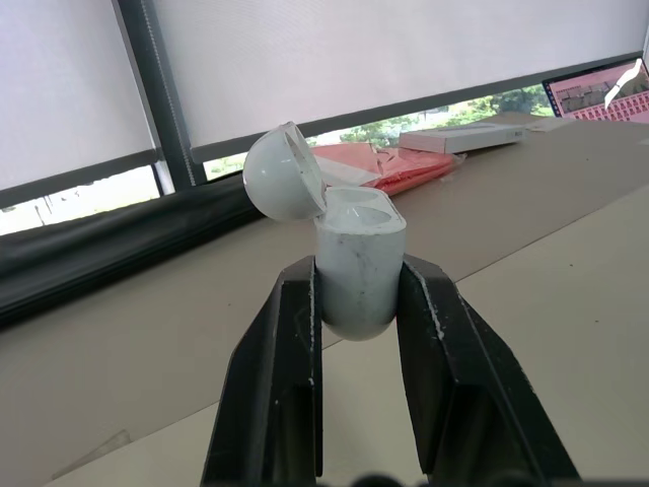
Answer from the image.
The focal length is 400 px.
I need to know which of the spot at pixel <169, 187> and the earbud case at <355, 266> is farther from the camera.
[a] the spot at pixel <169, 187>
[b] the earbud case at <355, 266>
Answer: a
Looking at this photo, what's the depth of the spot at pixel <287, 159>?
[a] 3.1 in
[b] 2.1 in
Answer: a
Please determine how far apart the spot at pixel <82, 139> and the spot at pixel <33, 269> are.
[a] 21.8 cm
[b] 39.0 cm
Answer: b
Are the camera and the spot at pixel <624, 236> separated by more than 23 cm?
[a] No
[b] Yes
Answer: b
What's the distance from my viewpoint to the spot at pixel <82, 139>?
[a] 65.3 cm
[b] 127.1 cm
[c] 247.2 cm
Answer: a
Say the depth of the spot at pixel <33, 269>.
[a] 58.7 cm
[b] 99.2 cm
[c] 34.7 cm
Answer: c
